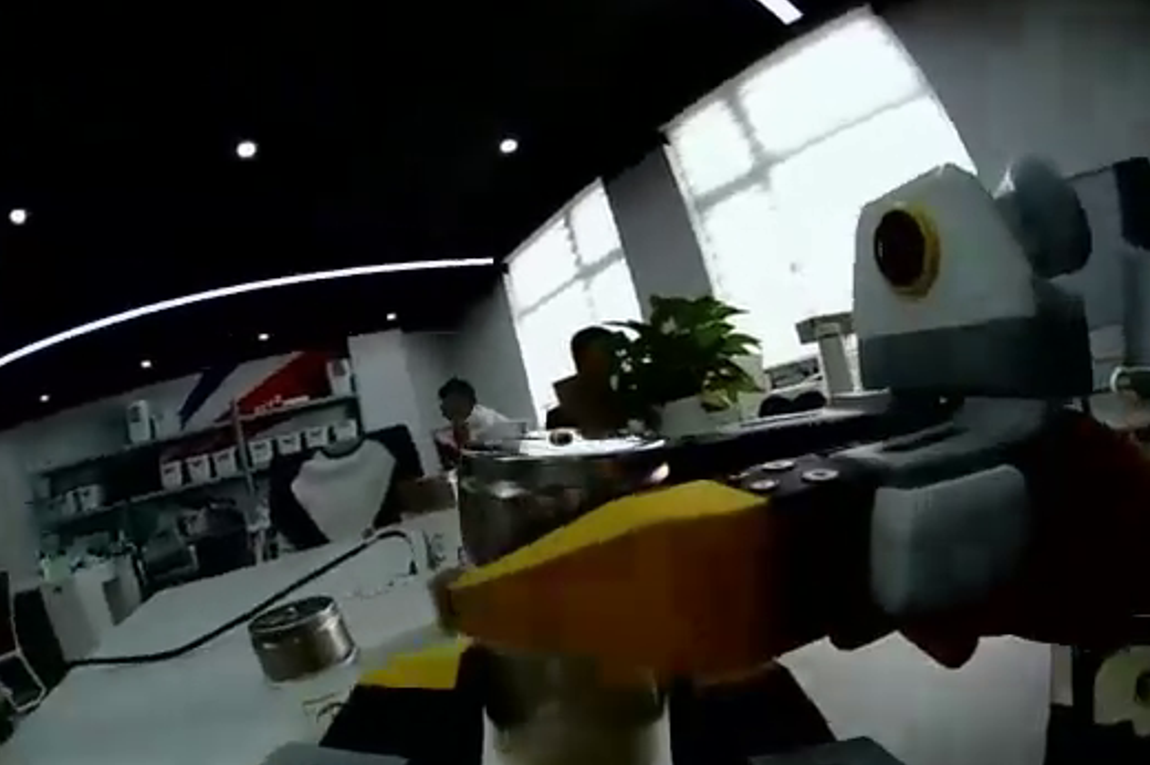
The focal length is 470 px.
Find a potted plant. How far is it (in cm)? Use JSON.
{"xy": [680, 374], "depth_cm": 96.4}
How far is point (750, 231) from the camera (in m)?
2.36
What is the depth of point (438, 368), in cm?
532.7
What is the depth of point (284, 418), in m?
4.20
